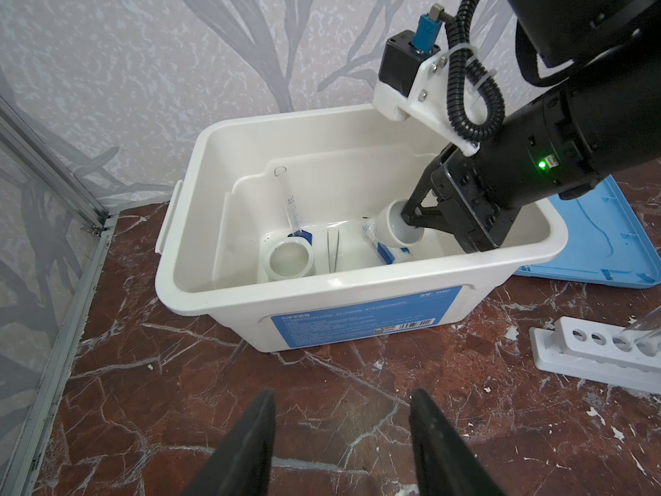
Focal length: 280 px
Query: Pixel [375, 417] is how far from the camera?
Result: Its depth is about 0.303 meters.
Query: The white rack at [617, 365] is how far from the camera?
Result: Its depth is about 0.278 meters.
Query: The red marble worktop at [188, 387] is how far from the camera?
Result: Its depth is about 0.338 meters.
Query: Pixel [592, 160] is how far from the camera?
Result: Its depth is about 0.139 meters.
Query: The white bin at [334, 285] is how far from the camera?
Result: Its depth is about 0.203 meters.
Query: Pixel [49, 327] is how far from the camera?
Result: Its depth is about 0.437 meters.
